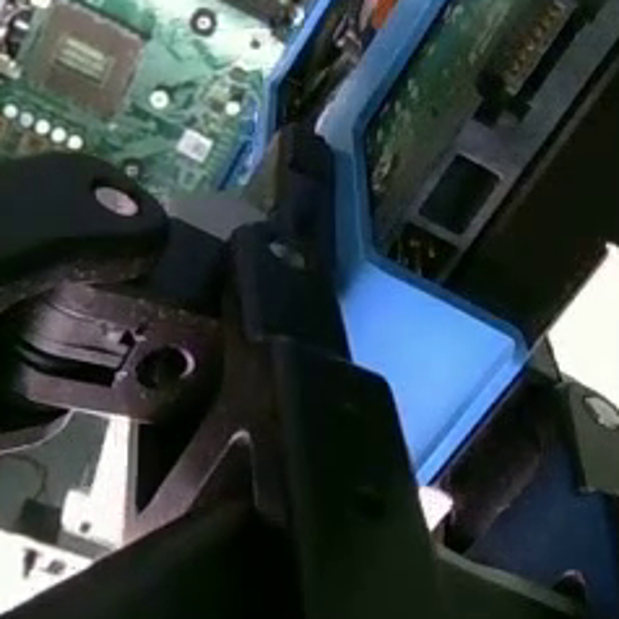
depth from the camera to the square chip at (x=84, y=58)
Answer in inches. approximately 17.0 inches
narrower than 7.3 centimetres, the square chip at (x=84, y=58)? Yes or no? yes
